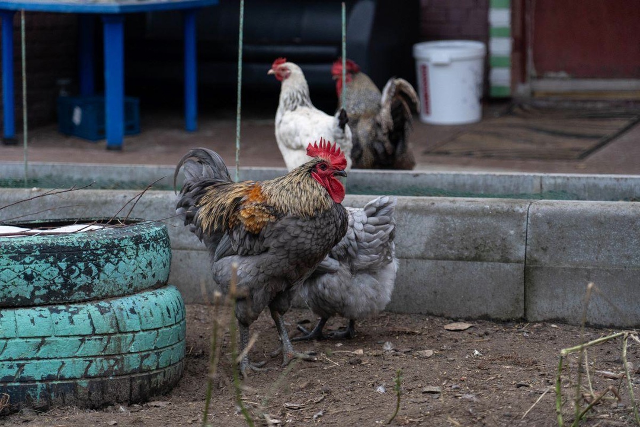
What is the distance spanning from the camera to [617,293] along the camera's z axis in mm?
4562

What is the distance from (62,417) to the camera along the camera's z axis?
3.52 meters

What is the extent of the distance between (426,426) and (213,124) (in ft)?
26.8

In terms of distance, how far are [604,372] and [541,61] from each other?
29.6ft

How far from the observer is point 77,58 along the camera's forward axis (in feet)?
37.8

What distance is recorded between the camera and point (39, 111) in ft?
35.6

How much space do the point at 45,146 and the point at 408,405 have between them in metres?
7.28

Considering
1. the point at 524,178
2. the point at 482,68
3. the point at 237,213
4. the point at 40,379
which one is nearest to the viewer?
the point at 40,379

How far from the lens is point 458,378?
393 cm

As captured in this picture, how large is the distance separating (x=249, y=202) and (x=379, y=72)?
21.6ft

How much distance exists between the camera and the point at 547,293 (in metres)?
4.71

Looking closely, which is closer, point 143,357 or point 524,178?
point 143,357

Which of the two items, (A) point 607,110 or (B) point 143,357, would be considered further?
(A) point 607,110

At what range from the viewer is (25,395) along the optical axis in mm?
3562

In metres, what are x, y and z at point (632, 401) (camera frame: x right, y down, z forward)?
(1.22, 0.73, 3.00)

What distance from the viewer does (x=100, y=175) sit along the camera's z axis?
20.6 feet

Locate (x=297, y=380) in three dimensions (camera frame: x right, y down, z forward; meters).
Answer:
(-0.12, 0.89, 4.11)

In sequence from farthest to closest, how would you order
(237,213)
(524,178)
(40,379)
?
(524,178), (237,213), (40,379)

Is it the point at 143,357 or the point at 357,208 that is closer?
the point at 143,357

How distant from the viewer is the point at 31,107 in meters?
10.7

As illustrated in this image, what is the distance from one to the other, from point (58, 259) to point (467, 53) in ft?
25.7

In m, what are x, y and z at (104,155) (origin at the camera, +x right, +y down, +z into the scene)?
(-2.52, -0.67, 8.97)

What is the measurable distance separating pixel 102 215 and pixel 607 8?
885cm
